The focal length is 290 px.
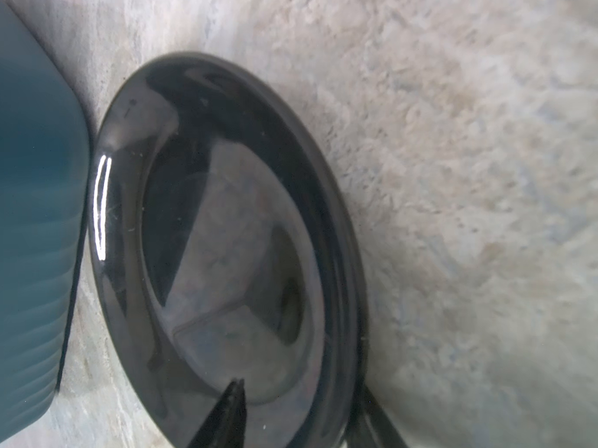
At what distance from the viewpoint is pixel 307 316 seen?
0.093 metres

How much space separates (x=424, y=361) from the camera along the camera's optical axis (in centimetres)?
8.3

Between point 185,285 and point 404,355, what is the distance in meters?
0.095

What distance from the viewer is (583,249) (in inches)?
2.44

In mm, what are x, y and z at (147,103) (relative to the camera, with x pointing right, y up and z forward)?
(-62, 46, 121)

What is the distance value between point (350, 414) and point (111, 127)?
15.0 centimetres

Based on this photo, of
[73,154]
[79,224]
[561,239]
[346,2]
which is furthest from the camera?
[79,224]

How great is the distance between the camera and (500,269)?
70 mm

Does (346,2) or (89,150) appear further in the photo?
(89,150)

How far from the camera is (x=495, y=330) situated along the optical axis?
72mm

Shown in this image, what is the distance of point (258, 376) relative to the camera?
0.361 feet

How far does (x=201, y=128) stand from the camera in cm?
10.7

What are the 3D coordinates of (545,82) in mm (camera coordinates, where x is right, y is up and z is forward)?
(53, 29, 63)

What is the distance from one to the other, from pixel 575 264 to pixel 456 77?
4.8 cm

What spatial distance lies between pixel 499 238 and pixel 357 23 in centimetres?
6.6

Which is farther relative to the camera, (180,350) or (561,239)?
(180,350)

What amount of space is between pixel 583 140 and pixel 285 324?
9.0 centimetres

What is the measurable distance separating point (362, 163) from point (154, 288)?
4.70 inches

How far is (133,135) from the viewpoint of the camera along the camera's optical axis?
0.133 m

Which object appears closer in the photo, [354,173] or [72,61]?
[354,173]

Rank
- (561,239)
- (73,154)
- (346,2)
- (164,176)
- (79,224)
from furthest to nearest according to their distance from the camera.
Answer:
(79,224) > (73,154) > (164,176) > (346,2) > (561,239)

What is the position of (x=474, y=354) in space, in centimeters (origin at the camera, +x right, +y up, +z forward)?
(4.7, -3.3, 7.6)

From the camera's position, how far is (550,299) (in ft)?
0.216
